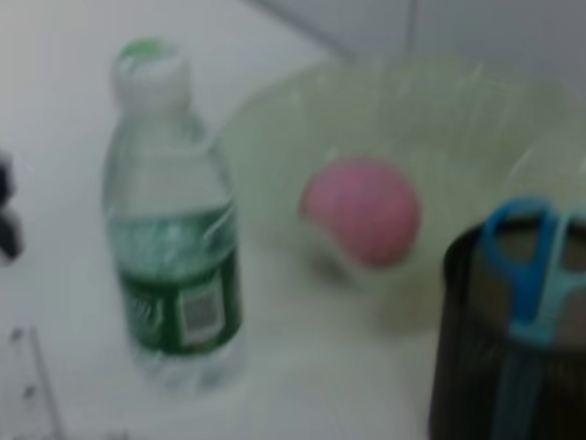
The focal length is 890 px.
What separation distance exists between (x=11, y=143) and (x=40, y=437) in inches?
11.10

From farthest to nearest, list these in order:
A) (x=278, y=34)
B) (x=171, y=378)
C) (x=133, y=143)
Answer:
(x=278, y=34) > (x=171, y=378) > (x=133, y=143)

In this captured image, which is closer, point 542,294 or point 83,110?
point 542,294

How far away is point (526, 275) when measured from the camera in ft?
1.25

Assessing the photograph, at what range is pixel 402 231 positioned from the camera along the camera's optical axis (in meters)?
0.48

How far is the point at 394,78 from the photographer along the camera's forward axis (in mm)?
607

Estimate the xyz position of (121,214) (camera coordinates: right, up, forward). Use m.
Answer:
(-0.073, 0.002, 0.380)

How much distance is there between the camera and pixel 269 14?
795mm

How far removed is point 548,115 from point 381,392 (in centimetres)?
21.0

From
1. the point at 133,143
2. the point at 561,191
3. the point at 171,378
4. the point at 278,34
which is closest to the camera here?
the point at 133,143

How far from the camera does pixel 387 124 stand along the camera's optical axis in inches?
23.94

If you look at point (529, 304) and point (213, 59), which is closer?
point (529, 304)

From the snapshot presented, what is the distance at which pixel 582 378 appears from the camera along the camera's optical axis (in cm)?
33.9

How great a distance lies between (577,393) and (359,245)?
0.528 ft

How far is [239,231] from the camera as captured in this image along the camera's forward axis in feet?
1.81

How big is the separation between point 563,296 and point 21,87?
47.6 centimetres

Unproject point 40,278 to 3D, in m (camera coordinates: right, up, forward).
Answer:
(-0.149, -0.034, 0.518)

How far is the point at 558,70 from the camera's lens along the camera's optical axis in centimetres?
54.2

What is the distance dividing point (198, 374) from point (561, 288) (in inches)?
6.88

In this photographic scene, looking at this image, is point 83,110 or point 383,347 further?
point 83,110

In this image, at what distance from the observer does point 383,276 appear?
452 millimetres

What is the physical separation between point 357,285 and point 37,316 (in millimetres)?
182

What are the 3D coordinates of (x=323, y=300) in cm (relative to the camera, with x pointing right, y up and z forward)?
(1.7, -4.5, 50.1)
